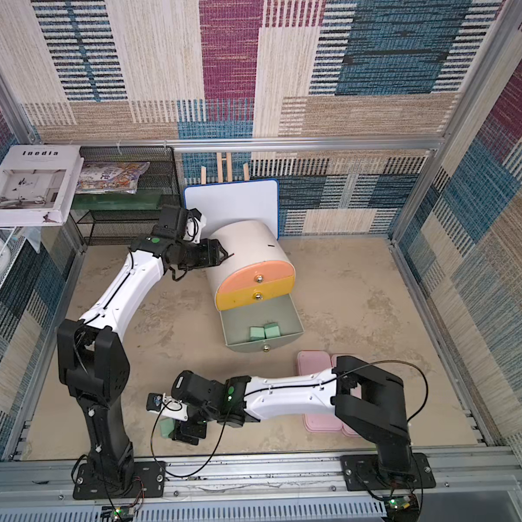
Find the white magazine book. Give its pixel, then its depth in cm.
(33, 185), 76.4 cm
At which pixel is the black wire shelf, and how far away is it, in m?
(122, 193), 0.829 m
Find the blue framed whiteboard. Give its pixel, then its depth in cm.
(257, 201), 106.9 cm
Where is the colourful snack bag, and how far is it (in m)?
(115, 177), 0.855 m
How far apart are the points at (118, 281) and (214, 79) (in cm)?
58.6
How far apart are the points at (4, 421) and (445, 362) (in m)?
1.207
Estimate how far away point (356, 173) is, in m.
1.074
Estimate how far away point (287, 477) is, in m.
0.765
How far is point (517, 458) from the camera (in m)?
0.772
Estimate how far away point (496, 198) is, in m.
0.803
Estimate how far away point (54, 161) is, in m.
0.832
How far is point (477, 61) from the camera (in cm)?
81.1
